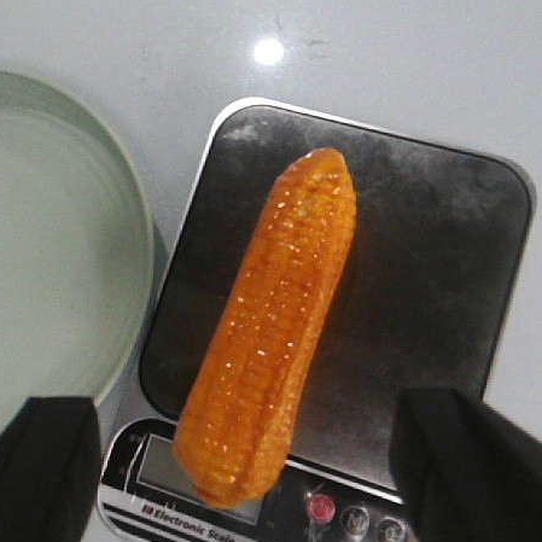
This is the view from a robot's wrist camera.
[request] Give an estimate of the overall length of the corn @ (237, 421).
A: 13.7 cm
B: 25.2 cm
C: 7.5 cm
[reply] A
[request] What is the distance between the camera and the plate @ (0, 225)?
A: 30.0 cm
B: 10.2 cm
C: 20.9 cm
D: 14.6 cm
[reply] A
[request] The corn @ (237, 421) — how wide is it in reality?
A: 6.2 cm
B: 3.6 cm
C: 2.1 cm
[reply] B
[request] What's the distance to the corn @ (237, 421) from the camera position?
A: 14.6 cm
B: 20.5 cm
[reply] B
